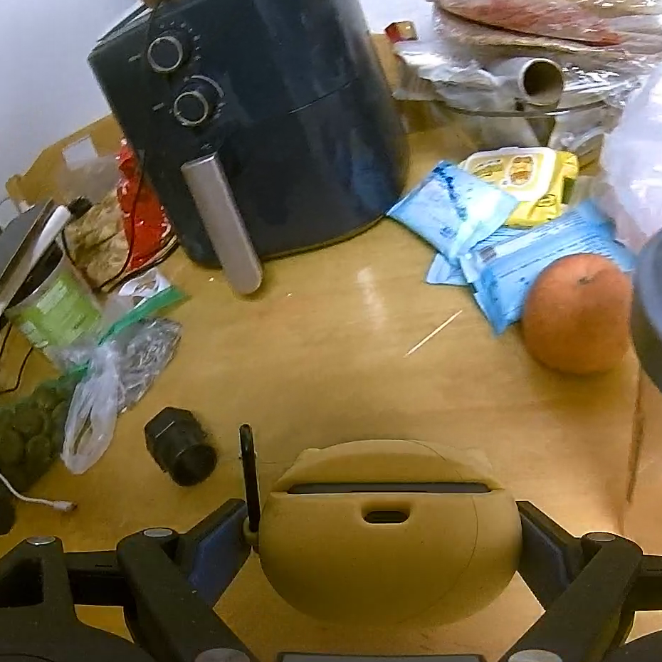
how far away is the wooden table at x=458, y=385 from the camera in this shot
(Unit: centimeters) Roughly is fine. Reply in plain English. That's 37 cm.
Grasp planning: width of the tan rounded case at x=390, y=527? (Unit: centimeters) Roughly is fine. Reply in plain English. Maybe 6 cm.
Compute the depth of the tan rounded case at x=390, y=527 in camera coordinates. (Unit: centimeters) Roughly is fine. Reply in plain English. 11 cm.
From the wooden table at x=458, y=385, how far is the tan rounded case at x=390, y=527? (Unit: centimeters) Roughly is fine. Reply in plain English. I'd say 26 cm.
